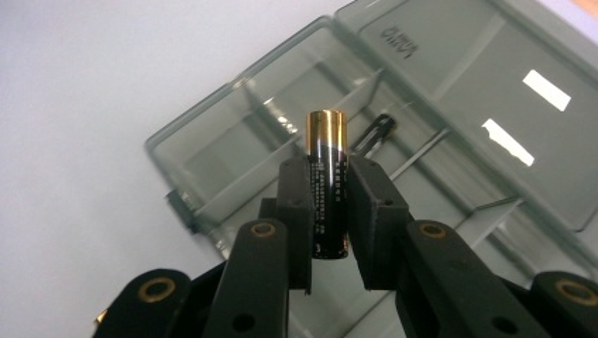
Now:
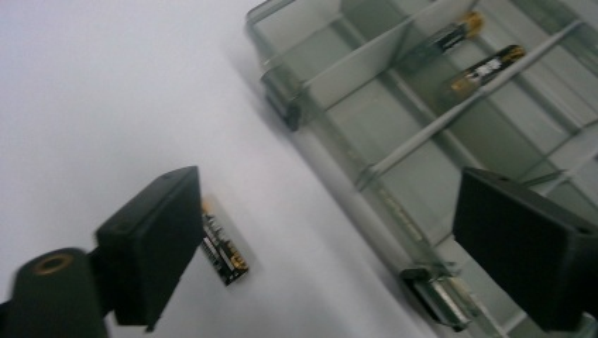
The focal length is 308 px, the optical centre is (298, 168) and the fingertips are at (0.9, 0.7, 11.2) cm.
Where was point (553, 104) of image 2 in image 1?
[451, 187]
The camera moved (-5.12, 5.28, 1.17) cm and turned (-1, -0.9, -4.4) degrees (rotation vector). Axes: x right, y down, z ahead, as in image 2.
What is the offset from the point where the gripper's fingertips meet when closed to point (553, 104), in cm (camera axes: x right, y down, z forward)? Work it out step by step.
Same point in image 1: (451, 187)
Lens distortion: small
Without the rotation = (451, 187) rotated by (1, 0.9, 4.4) degrees = (455, 194)
Shift in x = 455 - 553 = -98 px
Pixels from centre = 455 - 298 = 157 px
Depth = (focal length · move right - pixels from centre · move ahead) / shift = (308 · (-5.12) - 157 · 1.17) / (-98) = (-1576.96 - 183.69) / (-98) = -1760.65 / (-98) = 18.0 cm
Right of the camera ≈ 15.1 cm
Down from the camera ≈ -3.8 cm
From the fingertips = (right, down, depth) - fingertips = (15.1, -3.8, 18.0) - (0.9, 0.7, 11.2) = (14.2, -4.5, 6.8) cm
Is that point where the fingertips would close? no
